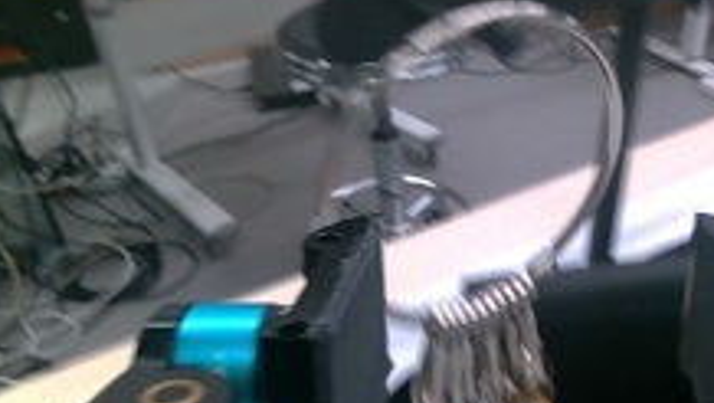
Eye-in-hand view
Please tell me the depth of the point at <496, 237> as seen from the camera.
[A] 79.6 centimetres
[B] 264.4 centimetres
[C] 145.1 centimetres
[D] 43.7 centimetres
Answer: D
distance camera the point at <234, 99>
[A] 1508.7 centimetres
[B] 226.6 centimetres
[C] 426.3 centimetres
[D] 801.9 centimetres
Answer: B
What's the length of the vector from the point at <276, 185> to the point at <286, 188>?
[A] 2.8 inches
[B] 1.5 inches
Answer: B
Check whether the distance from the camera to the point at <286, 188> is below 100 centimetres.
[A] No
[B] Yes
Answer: A
